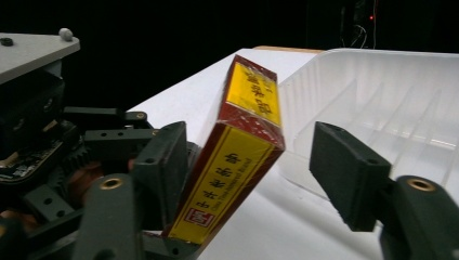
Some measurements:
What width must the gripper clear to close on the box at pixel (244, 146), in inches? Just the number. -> 0.9
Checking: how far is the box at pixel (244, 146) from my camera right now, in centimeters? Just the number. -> 7.4
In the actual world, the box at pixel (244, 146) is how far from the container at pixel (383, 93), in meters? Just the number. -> 0.242
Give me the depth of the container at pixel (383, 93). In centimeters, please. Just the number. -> 24.9
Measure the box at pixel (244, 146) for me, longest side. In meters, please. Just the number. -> 0.086
